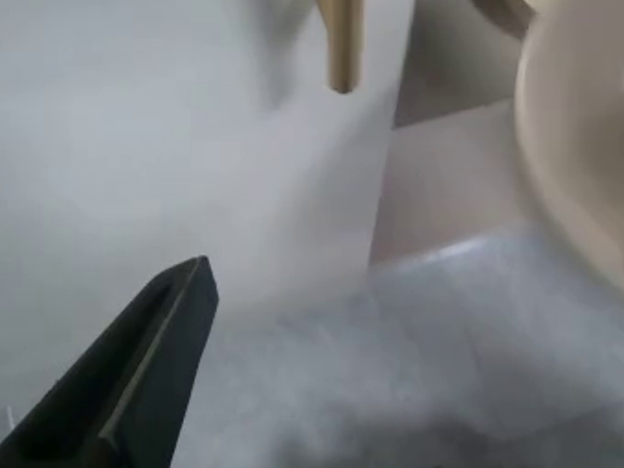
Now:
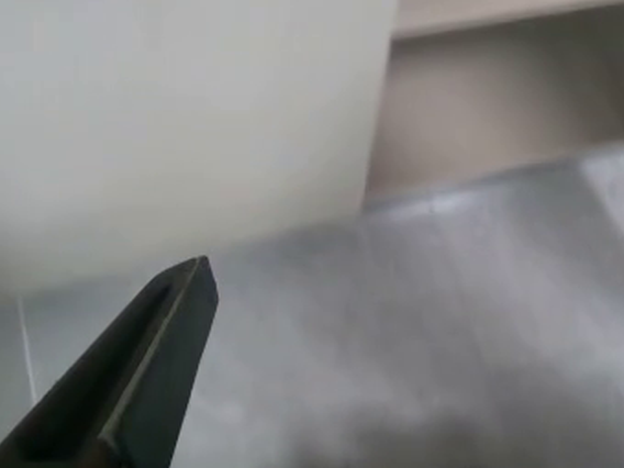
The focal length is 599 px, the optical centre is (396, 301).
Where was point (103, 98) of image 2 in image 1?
[43, 259]
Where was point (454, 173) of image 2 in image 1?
[464, 228]
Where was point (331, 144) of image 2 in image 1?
[323, 239]
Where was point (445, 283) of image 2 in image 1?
[460, 340]
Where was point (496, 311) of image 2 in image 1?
[517, 366]
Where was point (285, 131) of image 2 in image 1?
[268, 240]
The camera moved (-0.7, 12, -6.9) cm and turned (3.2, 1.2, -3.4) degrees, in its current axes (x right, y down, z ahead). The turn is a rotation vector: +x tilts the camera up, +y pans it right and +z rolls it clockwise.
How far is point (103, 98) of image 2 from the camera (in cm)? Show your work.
Match in image 1: (43, 259)
Lens distortion: small
Corrected for the turn = (43, 259) rotated by (-3.2, -1.2, 3.4) degrees = (29, 271)
Disparity in y = 271 - 98 = 173 px
Pixels from centre = 271 - 301 = -30 px
Depth = (focal length * move down - pixels from centre * move ahead) / disparity = (599 * 12 - (-30) * (-6.9)) / 173 = (7188 - 207) / 173 = 6981 / 173 = 40.4 cm
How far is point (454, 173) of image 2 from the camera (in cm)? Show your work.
Match in image 1: (464, 228)
Lens distortion: small
Corrected for the turn = (464, 228) rotated by (-3.2, -1.2, 3.4) degrees = (454, 266)
Disparity in y = 266 - 173 = 93 px
Pixels from centre = 266 - 301 = -35 px
Depth = (focal length * move down - pixels from centre * move ahead) / disparity = (599 * 12 - (-35) * (-6.9)) / 93 = (7188 - 241.5) / 93 = 6946.5 / 93 = 74.7 cm
